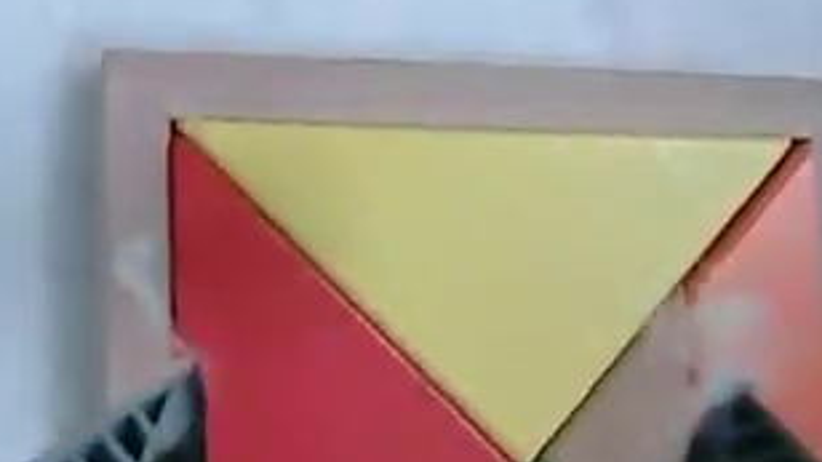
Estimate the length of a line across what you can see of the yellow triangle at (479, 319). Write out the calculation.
Physical size ≈ 4.1 cm
Edge pixels: (476, 424), (485, 128)
Size in pixels = √((485 - 476)² + (424 - 128)²) = 296 px
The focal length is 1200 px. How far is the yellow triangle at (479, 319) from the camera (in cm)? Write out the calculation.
Distance = focal length · physical size / size in pixels = 1200 · 4.1 / 296 = 16.6 cm
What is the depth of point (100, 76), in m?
0.17
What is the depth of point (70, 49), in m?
0.17
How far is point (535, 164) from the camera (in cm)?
17.2
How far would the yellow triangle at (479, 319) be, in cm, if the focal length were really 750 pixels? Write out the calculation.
Distance = focal length · physical size / size in pixels = 750 · 4.1 / 296 = 10.4 cm
